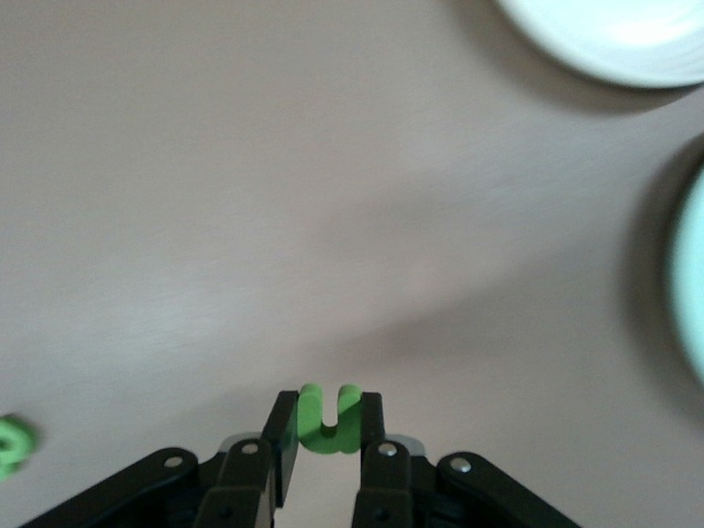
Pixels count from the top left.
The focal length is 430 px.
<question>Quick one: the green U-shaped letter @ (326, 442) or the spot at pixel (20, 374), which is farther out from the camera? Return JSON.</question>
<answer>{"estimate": "spot at pixel (20, 374)"}</answer>
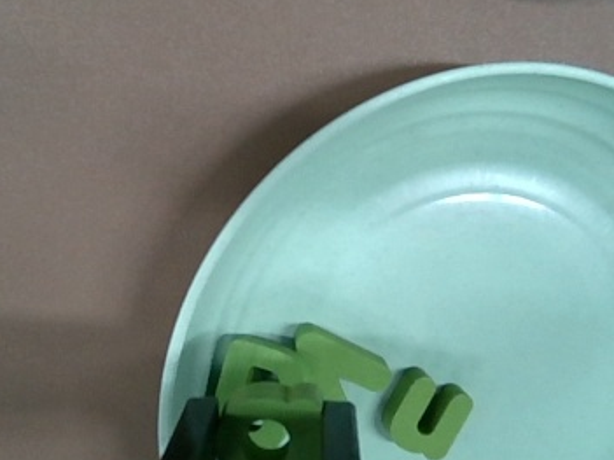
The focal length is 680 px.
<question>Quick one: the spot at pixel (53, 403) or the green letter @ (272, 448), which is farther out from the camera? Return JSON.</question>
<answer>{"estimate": "spot at pixel (53, 403)"}</answer>
